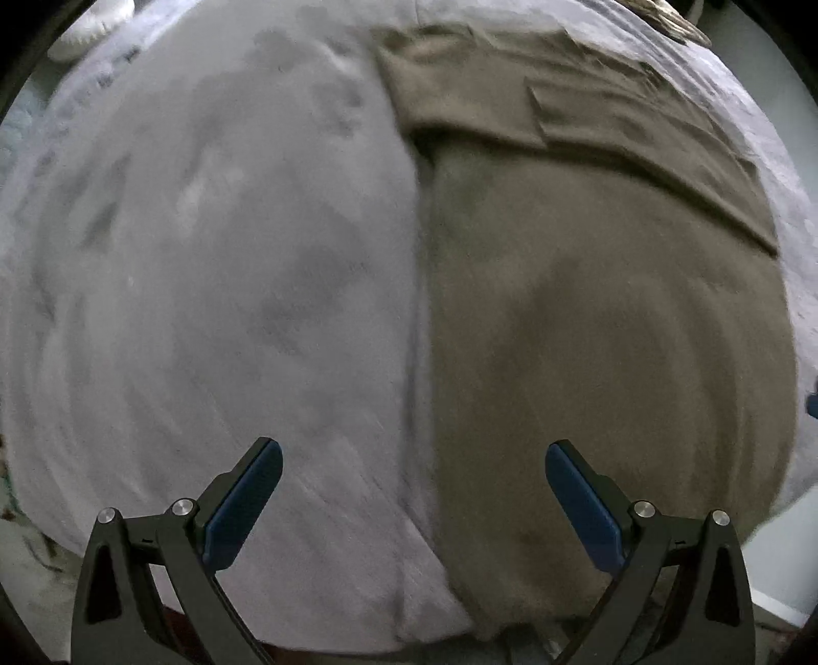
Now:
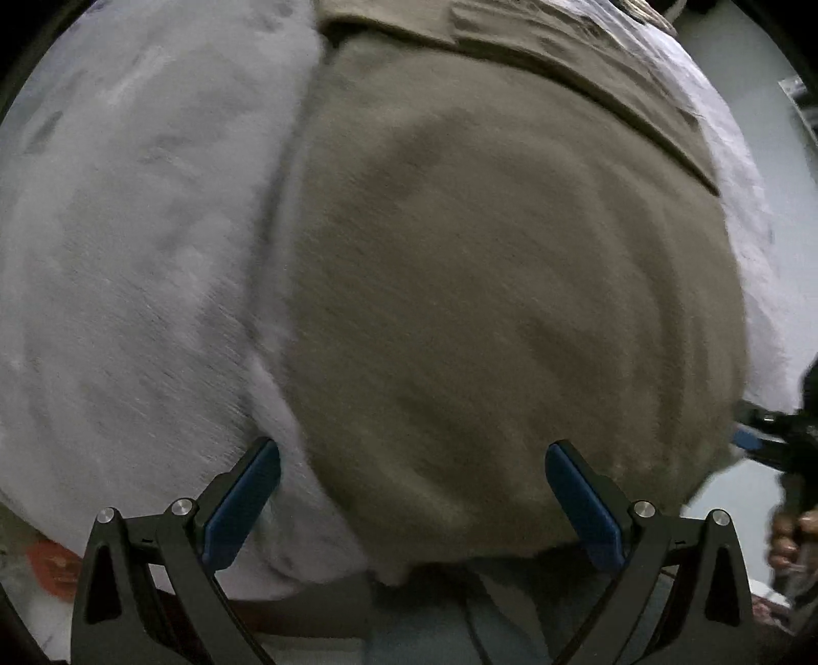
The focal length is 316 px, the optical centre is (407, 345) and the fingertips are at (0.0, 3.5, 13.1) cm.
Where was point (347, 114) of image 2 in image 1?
[462, 276]
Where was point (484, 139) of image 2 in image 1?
[590, 294]
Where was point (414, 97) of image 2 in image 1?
[521, 244]
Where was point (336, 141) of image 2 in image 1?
[456, 316]
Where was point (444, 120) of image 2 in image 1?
[553, 276]
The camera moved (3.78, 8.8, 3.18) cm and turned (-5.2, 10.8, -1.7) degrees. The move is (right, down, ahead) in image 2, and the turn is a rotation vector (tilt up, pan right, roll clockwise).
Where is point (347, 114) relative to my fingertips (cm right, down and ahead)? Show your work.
Match in image 1: (462, 276)
Lens distortion: too large to triangulate
Depth by eye ≈ 15.9 cm
Right of the camera ≈ -3.9 cm
Down from the camera ≈ -14.7 cm
From the fingertips = (right, down, depth) - fingertips = (-3.9, -14.7, 15.9) - (0.0, 3.5, 13.1) = (-3.9, -18.2, 2.8) cm
If I closed now, would that point be between the fingertips? no
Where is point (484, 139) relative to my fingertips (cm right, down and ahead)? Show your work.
Match in image 1: (590, 294)
Lens distortion: too large to triangulate
Depth by eye ≈ 17.5 cm
Right of the camera ≈ 5.2 cm
Down from the camera ≈ -13.9 cm
From the fingertips = (right, down, depth) - fingertips = (5.2, -13.9, 17.5) - (0.0, 3.5, 13.1) = (5.2, -17.4, 4.4) cm
If I closed now, would that point be between the fingertips? no
